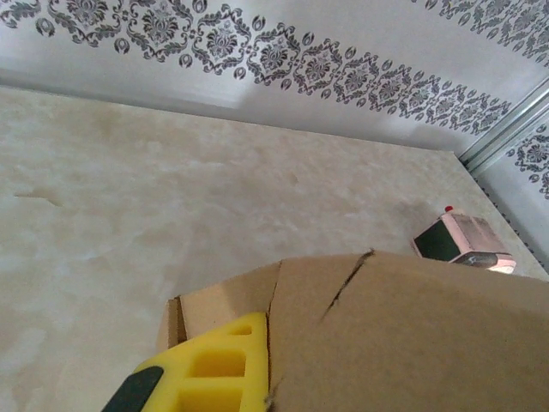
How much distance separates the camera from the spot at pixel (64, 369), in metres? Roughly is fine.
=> 0.18m
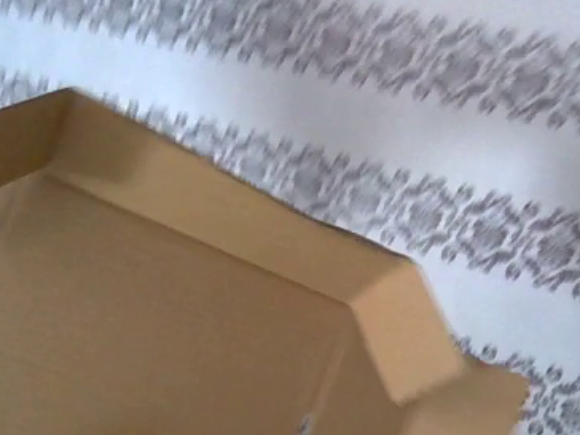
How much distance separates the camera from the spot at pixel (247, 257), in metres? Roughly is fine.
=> 0.28m
